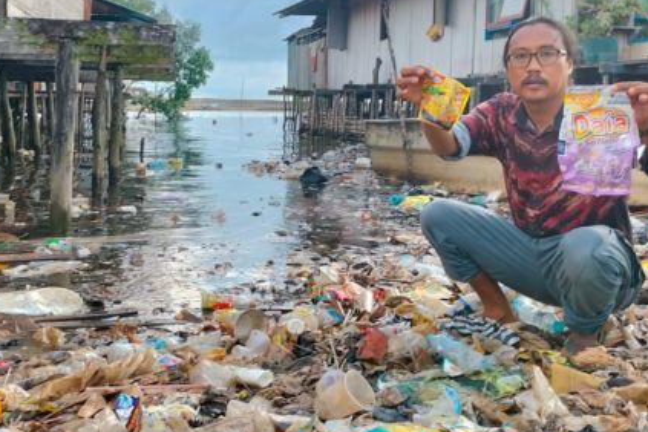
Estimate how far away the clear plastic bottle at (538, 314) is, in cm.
395.2
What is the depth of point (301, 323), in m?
4.00
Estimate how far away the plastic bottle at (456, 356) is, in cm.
322.3
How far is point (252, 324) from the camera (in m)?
3.97
